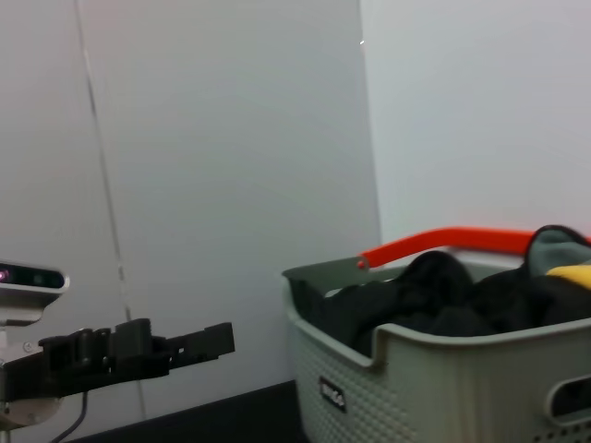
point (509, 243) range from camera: 63 cm
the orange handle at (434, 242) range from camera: 73 cm
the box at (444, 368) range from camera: 35 cm
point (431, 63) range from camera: 72 cm
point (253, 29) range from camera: 78 cm
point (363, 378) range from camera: 44 cm
